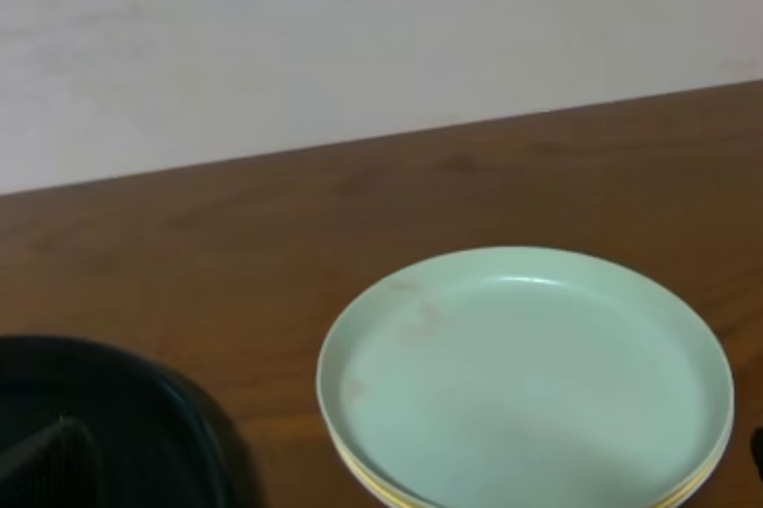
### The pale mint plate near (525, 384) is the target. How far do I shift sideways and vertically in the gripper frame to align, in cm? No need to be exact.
right: 6 cm / down: 14 cm

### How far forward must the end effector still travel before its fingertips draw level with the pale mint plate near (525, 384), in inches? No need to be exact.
about 8 in

